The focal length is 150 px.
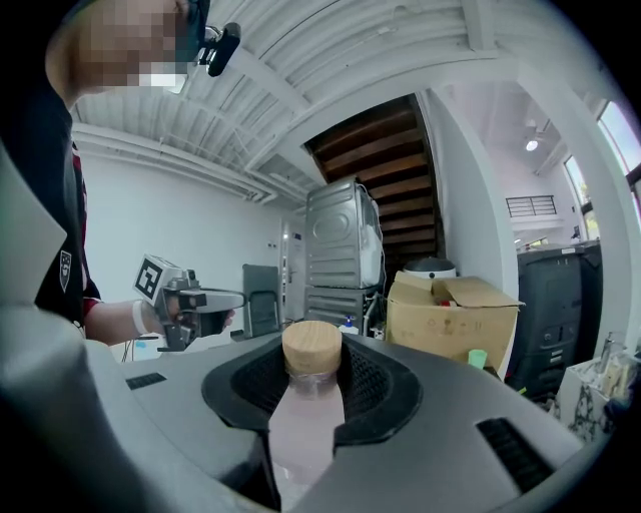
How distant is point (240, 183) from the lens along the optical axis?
1.97 m

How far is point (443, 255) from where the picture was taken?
200.5 cm

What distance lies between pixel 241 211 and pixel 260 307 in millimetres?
1538

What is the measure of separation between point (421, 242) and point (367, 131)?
1819mm

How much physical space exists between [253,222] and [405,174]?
233.7 centimetres

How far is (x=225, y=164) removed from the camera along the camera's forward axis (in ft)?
6.14

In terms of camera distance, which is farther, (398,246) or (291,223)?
(291,223)

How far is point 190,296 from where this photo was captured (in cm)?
18.6

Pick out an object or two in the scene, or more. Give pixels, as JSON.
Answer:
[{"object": "round wooden cap", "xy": [310, 349]}, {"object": "pale pink bottle", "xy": [306, 416]}]

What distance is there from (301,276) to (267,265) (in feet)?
2.53

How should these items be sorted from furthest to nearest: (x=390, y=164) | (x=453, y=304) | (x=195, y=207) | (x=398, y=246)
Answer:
(x=398, y=246)
(x=195, y=207)
(x=390, y=164)
(x=453, y=304)

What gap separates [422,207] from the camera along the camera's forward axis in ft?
5.53

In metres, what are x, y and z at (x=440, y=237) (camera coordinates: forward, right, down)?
(1.944, 1.816, -0.265)

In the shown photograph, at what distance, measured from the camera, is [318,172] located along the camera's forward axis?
189.7cm

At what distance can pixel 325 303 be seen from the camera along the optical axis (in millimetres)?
1117

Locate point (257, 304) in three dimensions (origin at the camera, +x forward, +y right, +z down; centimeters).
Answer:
(210.6, -93.4, 72.7)

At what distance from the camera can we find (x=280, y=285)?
2605 millimetres

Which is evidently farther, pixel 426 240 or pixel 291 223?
pixel 291 223
